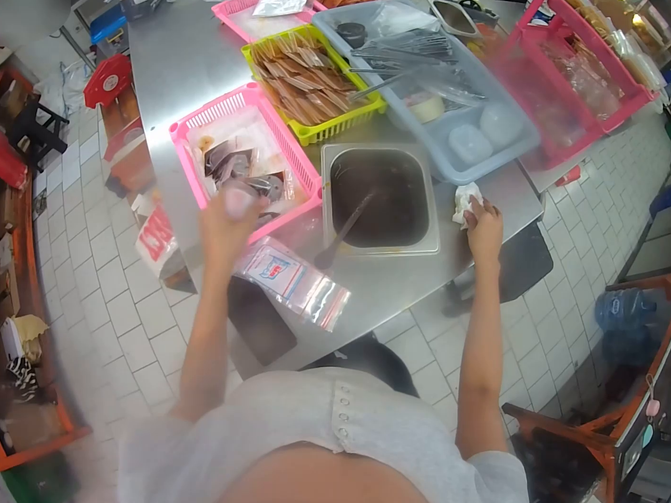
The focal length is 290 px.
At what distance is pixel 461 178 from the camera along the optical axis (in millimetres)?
431

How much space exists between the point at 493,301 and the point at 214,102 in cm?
61.3

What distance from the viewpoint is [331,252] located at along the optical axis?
15.29 inches

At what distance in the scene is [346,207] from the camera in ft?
1.56

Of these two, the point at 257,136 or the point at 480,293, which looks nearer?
the point at 480,293

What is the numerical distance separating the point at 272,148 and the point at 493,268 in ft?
1.47

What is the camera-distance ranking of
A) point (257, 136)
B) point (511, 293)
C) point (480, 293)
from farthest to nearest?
point (511, 293)
point (257, 136)
point (480, 293)

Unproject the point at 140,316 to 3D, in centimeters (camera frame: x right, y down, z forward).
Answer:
(-93.0, 30.7, 115.0)

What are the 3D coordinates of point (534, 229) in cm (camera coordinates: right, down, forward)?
(71.3, -8.4, 87.2)

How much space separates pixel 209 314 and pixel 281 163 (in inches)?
11.87

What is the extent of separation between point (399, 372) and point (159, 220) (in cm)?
70.9

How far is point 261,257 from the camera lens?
0.46 metres

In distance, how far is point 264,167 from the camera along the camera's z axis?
506 millimetres

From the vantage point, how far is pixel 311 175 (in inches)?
18.97

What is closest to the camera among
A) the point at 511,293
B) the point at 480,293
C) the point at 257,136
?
the point at 480,293

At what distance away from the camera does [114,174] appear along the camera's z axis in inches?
26.11

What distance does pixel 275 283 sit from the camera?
452mm

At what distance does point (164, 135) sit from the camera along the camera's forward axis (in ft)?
1.67

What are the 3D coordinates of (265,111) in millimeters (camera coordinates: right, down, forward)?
(-133, -269, 505)

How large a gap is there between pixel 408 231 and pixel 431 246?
7.2 cm

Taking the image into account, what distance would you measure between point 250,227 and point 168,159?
0.31 metres

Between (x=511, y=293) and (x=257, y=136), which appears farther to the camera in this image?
(x=511, y=293)
